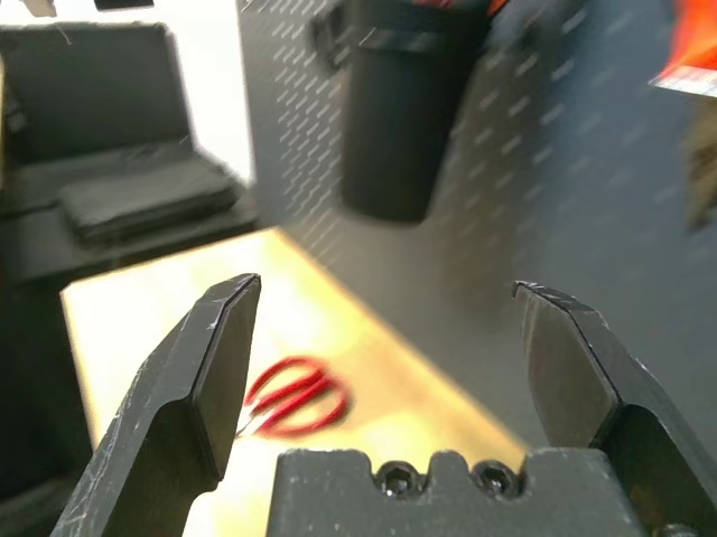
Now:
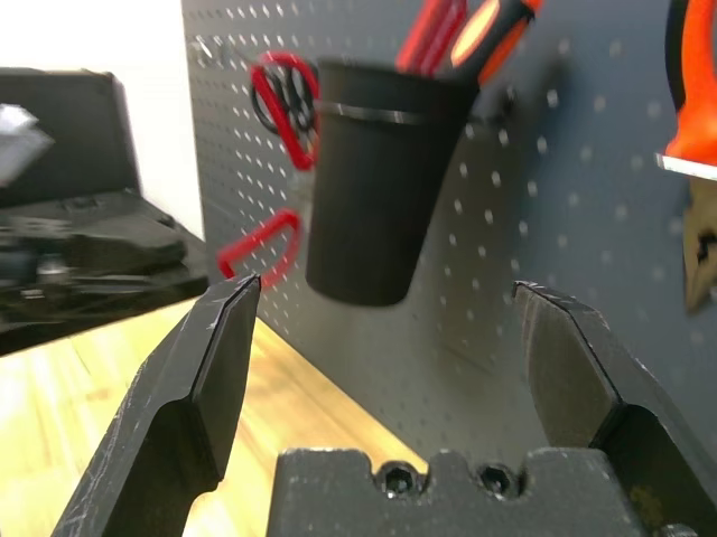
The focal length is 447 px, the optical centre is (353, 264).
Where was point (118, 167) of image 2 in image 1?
[172, 116]
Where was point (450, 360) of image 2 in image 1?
[472, 288]
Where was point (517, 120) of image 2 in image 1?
[537, 49]
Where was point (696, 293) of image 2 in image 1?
[697, 211]
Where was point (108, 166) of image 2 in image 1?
[163, 115]
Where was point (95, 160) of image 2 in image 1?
[151, 110]
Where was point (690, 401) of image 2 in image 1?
[685, 317]
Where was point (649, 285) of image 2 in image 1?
[653, 208]
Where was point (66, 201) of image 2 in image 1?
[127, 151]
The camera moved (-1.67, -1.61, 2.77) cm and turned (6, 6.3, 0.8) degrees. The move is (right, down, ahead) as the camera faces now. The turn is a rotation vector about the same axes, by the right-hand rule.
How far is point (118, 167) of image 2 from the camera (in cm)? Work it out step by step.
Match in image 1: (172, 116)
Lens distortion: small
Without the rotation = (172, 116) rotated by (-6, -6.3, -0.8) degrees = (116, 163)
Shift in y = 163 − 167 = -4 px, too small to triangulate
Depth ≈ 133.7 cm
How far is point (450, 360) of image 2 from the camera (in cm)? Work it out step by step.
Match in image 1: (472, 288)
Lens distortion: small
Without the rotation = (472, 288) rotated by (-6, -6.3, -0.8) degrees = (422, 333)
Shift in x = 422 − 450 = -28 px
Pixels from centre = 422 − 353 = 69 px
Depth = (focal length × move right − pixels from centre × move ahead) ÷ shift = (447 × (-1.67) − 69 × 2.77) ÷ (-28) = (-746.49 − 191.13) ÷ (-28) = -937.62 ÷ (-28) = 33.5 cm
